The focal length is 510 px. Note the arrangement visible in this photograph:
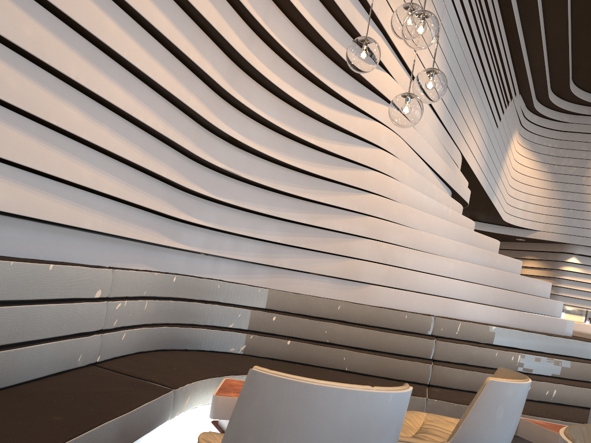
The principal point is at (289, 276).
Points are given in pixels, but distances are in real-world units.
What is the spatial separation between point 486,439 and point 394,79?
2.93 metres

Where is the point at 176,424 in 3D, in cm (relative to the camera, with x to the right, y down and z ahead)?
(-65, 85, 292)

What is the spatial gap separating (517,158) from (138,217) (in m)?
9.69

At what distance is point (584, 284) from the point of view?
439 inches

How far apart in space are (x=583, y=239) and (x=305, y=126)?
9.28 m

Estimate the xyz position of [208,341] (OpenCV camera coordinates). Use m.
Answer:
(-0.60, 0.48, 3.72)

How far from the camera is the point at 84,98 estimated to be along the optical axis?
2061mm

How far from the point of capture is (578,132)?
10723mm

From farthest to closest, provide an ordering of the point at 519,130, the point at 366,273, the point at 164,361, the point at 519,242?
the point at 519,242, the point at 519,130, the point at 366,273, the point at 164,361

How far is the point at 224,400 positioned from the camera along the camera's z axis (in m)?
2.60

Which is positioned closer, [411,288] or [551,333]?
[411,288]

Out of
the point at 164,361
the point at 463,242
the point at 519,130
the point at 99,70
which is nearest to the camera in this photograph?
the point at 99,70

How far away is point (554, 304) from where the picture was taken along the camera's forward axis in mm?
5251

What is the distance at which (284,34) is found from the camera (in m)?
2.97

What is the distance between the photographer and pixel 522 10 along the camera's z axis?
740cm

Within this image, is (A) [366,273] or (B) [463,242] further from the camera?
(B) [463,242]

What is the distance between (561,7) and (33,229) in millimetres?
8212

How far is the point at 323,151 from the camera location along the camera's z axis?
379 centimetres

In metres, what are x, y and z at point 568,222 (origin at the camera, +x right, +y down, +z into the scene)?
(5.86, -1.13, 10.70)

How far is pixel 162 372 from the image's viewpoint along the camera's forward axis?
9.37ft

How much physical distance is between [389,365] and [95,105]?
2765mm

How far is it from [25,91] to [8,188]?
353 millimetres

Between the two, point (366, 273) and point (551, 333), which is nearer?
point (366, 273)
